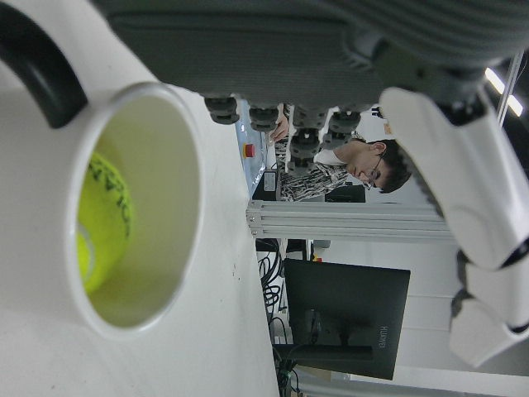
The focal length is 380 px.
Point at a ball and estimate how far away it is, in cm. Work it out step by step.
Location: (99, 222)
Edge pixels: (101, 285), (107, 161)
Apparent span = sqrt((107 - 101)^2 + (285 - 161)^2) = 124 px
True span ≈ 6.3 cm
Distance = focal length * true span / apparent span = 380 * 6.3 / 124 = 19.3 cm
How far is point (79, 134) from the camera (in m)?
0.131
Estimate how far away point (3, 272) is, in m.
0.137
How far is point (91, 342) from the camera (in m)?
0.265
